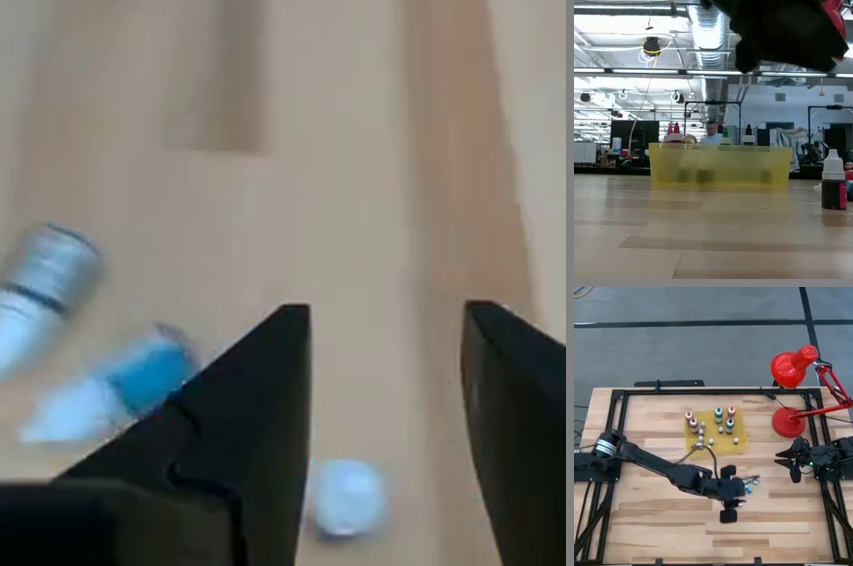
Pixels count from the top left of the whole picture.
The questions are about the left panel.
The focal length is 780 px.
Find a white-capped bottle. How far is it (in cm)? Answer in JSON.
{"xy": [346, 493], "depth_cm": 18.3}
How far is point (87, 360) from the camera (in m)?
0.232
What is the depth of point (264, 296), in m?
0.246
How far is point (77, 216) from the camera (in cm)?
25.5
